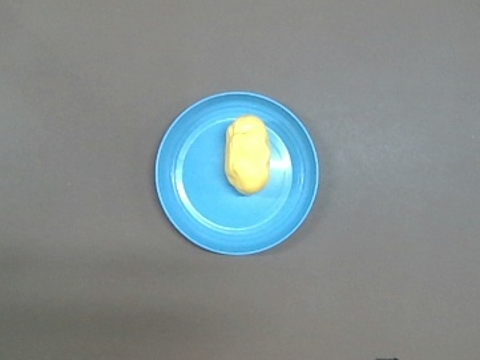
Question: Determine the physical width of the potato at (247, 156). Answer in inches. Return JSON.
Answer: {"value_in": 2.1}

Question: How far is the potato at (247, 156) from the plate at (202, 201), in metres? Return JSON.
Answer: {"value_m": 0.085}

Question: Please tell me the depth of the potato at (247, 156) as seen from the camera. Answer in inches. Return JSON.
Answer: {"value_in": 23.8}

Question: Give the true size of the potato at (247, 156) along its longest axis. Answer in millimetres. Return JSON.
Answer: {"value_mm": 93}

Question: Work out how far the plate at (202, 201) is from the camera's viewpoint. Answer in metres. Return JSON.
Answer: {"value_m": 0.637}

